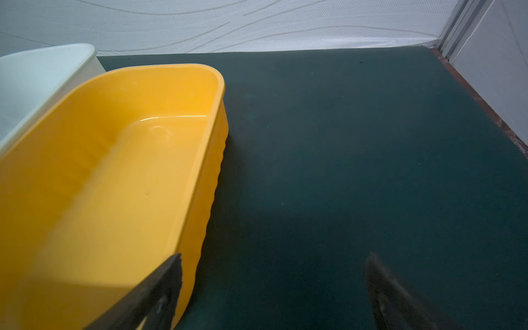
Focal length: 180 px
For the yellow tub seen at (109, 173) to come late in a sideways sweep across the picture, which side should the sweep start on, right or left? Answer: right
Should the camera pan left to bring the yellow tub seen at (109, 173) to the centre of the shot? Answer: yes
